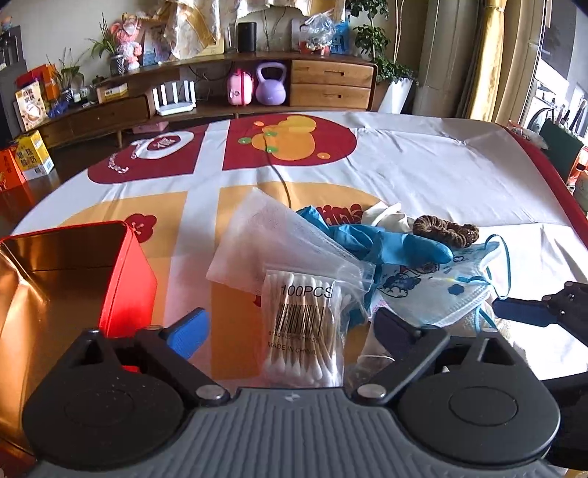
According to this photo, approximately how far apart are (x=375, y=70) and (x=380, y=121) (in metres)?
1.199

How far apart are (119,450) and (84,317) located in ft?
0.678

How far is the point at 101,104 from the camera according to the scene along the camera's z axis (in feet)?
3.913

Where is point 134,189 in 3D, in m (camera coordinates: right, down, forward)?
(-0.205, -0.072, 0.313)

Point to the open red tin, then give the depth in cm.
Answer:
[124, 279], 15.3 cm

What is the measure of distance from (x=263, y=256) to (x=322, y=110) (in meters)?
1.553

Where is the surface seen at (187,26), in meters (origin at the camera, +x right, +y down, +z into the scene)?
(-0.619, -1.305, 1.166)

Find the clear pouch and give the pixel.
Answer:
(271, 239)

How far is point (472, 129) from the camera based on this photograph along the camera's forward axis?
1.633ft

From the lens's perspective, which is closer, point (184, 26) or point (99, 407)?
point (99, 407)

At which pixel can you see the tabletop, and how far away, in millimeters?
(422, 162), 394 millimeters

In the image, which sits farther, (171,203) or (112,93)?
(112,93)

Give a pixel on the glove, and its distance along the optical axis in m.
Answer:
(386,246), 0.188 m

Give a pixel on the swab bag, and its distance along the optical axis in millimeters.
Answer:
[305,331], 157 millimeters

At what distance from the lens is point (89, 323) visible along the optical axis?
0.177m

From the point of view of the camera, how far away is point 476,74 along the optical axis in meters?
1.144

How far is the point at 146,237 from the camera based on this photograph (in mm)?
254

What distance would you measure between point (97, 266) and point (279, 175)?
0.233 metres

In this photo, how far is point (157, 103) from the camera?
1.384 meters

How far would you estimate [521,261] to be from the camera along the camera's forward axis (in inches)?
9.66

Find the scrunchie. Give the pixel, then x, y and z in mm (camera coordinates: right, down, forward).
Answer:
(444, 232), at (117, -10, 188)

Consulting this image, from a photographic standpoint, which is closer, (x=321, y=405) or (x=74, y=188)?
(x=321, y=405)

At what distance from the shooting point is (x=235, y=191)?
0.310m
